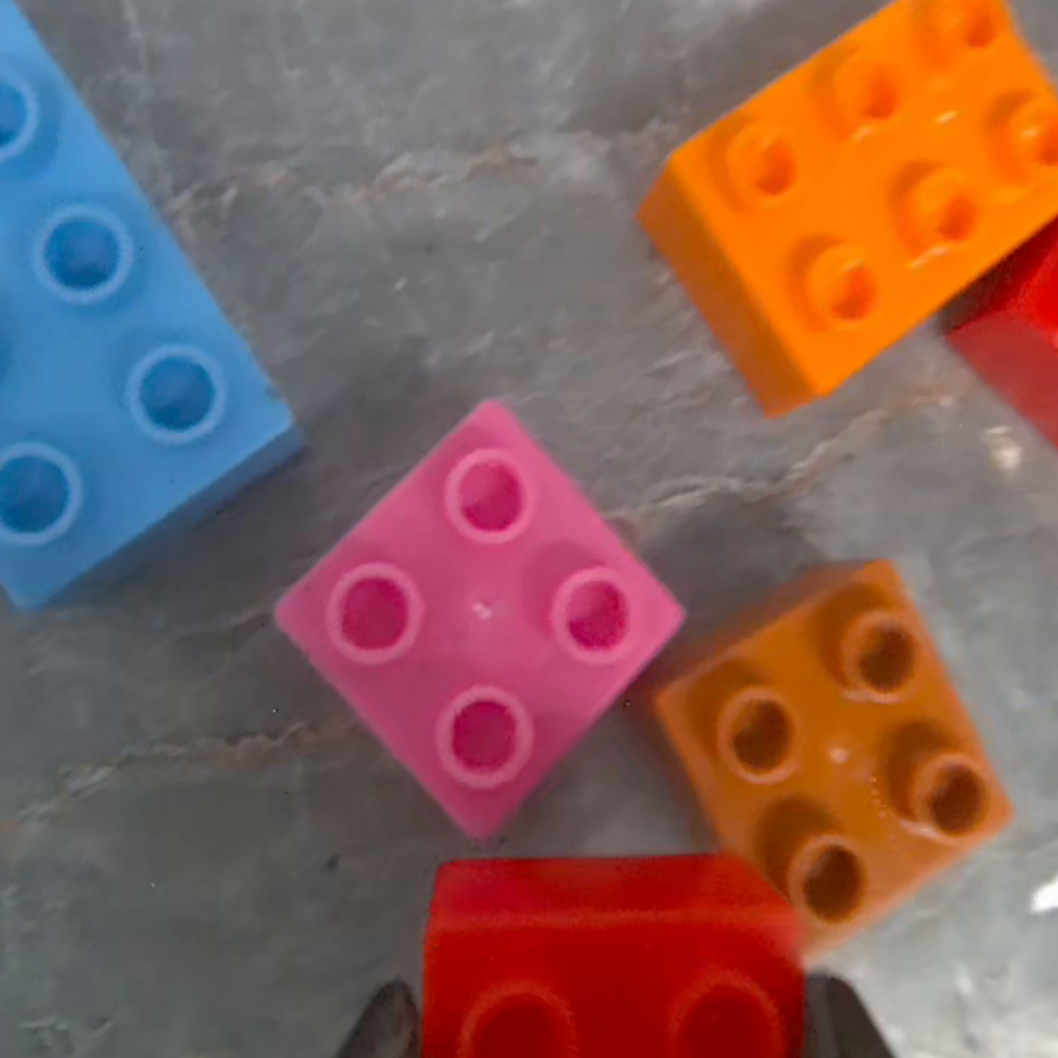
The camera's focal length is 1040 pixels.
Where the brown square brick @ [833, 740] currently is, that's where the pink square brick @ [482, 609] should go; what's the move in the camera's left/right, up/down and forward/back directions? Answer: Right 3.8 cm, down 1.4 cm, forward 0.5 cm
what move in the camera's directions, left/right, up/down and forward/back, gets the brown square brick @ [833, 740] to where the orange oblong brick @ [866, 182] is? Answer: Right 0.6 cm, up 6.0 cm, forward 0.9 cm
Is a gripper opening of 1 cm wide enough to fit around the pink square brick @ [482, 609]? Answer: No
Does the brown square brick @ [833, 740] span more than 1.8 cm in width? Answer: Yes
